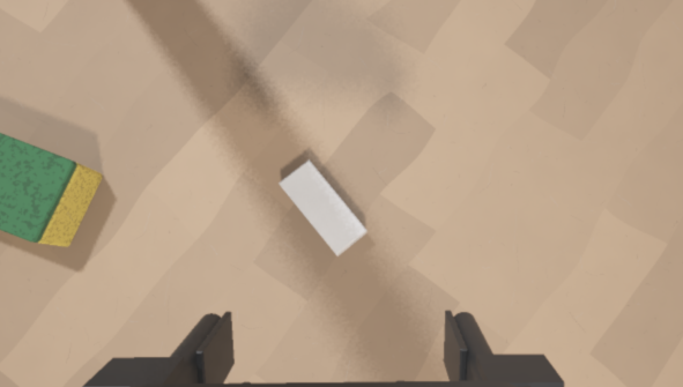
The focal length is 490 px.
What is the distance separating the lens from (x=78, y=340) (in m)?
0.356

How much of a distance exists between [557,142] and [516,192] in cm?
5.2

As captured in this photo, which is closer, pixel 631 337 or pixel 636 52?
pixel 631 337

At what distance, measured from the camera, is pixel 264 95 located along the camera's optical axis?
38.6 cm

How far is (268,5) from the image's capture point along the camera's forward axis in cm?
40.0

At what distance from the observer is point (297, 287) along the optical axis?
357mm

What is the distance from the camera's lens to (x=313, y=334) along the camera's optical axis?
351mm

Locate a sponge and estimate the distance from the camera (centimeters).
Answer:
(5,183), 33.7 centimeters

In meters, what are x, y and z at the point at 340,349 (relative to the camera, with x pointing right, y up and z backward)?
(-0.001, -0.111, -0.348)

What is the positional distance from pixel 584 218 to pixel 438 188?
0.113 metres

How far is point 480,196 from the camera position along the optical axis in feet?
1.199

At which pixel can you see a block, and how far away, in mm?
(323, 208), 348 mm

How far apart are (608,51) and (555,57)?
0.044m

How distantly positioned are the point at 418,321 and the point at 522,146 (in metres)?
0.156

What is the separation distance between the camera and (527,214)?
0.362 metres

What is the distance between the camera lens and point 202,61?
392 millimetres

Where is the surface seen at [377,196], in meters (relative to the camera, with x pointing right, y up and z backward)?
(0.027, -0.003, -0.368)
